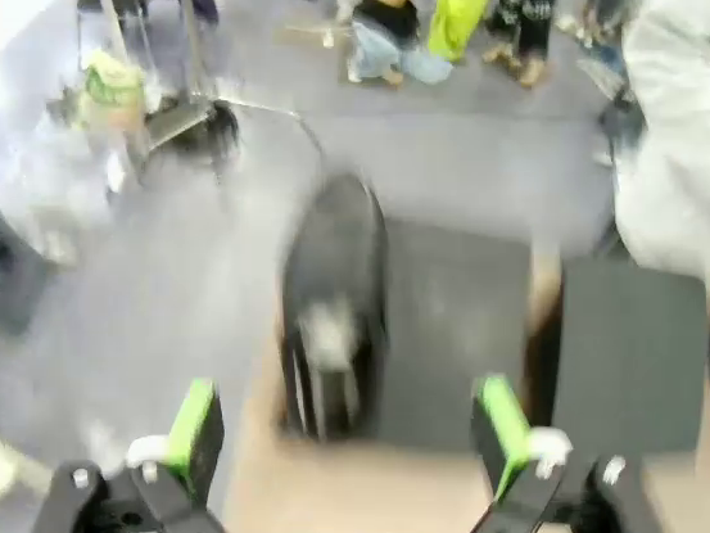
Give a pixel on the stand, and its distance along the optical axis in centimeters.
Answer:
(462, 333), 42.4 centimeters

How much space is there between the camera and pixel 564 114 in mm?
2090

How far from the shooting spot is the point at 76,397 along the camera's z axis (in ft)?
4.102

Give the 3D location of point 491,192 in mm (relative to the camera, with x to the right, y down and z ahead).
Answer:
(543, -294, 1781)

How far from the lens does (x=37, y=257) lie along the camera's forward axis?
135.7 cm

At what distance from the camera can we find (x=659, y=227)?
536 millimetres

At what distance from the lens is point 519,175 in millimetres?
1843

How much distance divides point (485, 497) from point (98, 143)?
180.8 centimetres

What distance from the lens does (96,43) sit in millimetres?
1783

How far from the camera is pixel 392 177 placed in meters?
1.783

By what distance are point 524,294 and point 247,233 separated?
4.217ft

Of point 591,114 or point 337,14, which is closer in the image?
point 591,114

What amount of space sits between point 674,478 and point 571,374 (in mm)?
257

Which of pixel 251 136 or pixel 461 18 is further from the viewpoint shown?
pixel 461 18

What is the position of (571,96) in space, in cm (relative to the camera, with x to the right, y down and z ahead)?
(116.2, -89.0, 217.0)

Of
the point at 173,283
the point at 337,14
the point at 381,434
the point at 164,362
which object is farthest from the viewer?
the point at 337,14

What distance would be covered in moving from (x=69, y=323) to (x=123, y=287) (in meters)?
0.235

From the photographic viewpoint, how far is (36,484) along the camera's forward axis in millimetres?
1045
